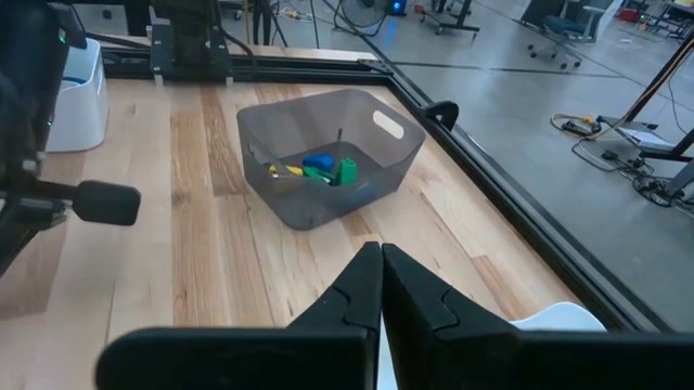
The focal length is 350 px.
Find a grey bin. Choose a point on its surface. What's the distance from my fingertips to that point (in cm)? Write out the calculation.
Where the fingertips would meet: at (380, 257), depth ~ 10.9 cm
Grey bin: at (321, 124), depth ~ 48.7 cm
Forward = object depth - fingertip depth = 48.7 - 10.9 = 37.8 cm
Right of the fingertips ~ -4.5 cm
Down from the fingertips ~ -11.9 cm
Total distance = sqrt(forward**2 + right**2 + down**2) = sqrt(37.8**2 + (-4.5)**2 + (-11.9)**2) = 39.9 cm
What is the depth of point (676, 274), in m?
1.87
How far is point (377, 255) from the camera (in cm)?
9.2
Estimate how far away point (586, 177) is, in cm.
249.7
